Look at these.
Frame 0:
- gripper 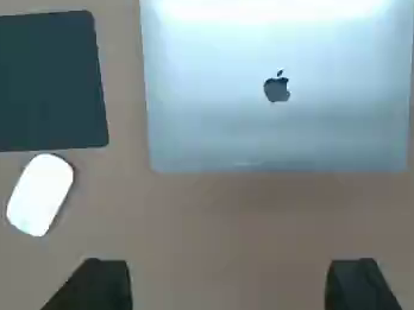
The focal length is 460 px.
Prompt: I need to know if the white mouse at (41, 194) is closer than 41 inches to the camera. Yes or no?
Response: yes

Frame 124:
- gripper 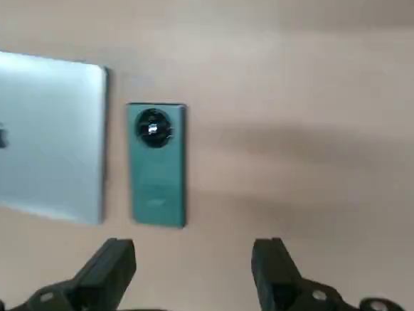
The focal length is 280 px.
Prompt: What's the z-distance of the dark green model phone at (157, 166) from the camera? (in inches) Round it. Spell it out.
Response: thirteen inches

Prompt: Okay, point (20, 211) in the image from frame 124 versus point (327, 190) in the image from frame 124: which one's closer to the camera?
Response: point (327, 190) in the image from frame 124

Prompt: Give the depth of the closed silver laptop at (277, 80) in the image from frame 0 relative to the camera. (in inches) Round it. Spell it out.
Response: twenty inches

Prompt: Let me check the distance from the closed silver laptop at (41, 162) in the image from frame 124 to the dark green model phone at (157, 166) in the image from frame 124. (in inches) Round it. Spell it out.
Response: six inches

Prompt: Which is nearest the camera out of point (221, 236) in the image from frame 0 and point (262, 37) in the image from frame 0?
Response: point (262, 37) in the image from frame 0

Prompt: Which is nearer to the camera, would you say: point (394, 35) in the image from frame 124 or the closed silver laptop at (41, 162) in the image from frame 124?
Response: point (394, 35) in the image from frame 124

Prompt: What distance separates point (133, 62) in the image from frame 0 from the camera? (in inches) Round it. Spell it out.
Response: twenty-two inches

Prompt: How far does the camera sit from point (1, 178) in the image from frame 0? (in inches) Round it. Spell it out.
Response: twenty-four inches

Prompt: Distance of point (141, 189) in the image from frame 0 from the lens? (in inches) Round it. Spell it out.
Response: twenty-three inches

